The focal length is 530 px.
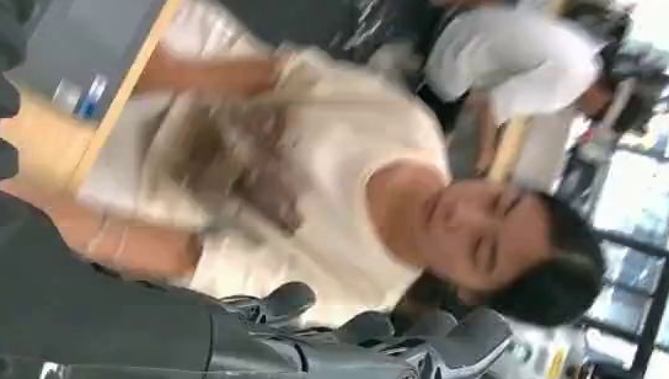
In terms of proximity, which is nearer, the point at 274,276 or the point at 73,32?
the point at 73,32

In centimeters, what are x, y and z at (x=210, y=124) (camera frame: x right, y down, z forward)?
(-21.1, -11.1, 93.7)

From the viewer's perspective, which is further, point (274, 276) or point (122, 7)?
point (274, 276)

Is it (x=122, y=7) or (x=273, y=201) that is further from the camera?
(x=273, y=201)

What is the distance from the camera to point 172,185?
0.931 m

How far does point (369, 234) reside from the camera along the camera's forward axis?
0.799 m

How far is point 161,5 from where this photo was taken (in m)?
0.605

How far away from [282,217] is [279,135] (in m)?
0.141

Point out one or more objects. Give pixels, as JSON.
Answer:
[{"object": "seated person", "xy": [322, 175]}]

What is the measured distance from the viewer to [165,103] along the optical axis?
936mm

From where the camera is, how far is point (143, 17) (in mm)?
591

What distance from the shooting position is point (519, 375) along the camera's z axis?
174.1 centimetres

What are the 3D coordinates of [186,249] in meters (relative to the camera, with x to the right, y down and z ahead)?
(-0.198, 0.081, 0.736)

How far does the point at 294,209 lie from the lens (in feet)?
2.722

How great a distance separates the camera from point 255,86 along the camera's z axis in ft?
3.153

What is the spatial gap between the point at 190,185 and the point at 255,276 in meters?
0.238

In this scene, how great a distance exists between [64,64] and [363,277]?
48.3 cm

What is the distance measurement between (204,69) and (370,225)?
0.402 m
